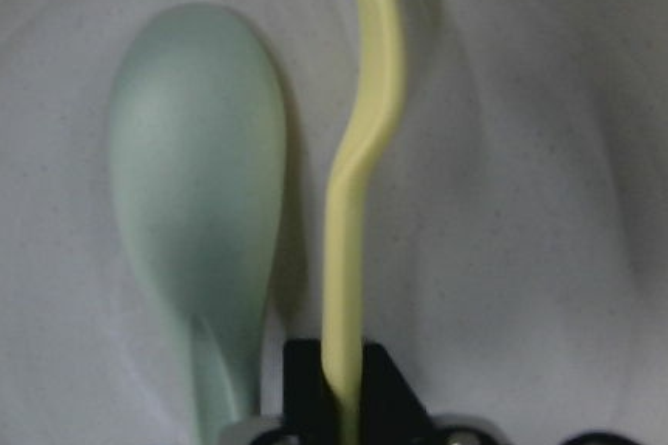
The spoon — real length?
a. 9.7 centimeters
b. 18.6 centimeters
a.
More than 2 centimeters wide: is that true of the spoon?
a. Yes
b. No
a.
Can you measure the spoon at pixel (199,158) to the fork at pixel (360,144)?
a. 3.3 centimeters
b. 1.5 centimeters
a.
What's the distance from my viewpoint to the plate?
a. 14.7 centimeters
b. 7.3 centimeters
a.
